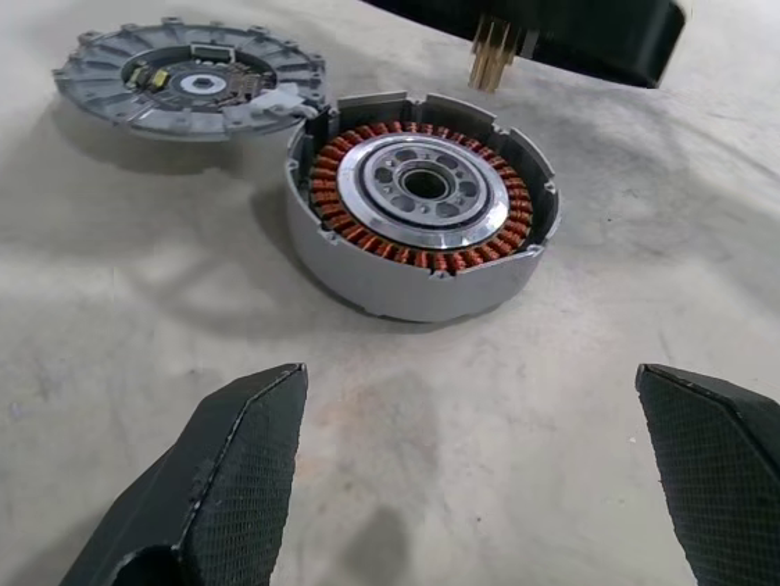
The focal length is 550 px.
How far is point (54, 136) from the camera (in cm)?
15.7
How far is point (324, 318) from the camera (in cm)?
14.2
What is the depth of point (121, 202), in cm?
14.8
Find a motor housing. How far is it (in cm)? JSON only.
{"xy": [422, 203], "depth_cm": 14.1}
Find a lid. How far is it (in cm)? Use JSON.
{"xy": [192, 86], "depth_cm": 15.6}
